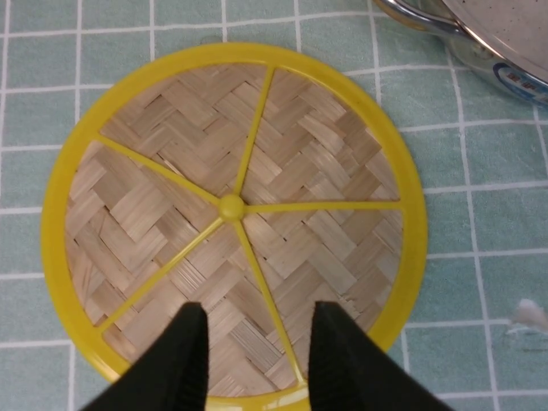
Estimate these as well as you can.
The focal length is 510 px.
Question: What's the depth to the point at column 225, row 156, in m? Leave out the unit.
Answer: 0.287

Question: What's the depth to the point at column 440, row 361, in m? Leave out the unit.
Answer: 0.296

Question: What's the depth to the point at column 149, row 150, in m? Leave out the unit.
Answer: 0.291

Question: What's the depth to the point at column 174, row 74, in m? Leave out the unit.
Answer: 0.309

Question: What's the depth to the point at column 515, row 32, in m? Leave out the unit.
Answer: 0.341

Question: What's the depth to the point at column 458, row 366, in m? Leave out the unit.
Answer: 0.296

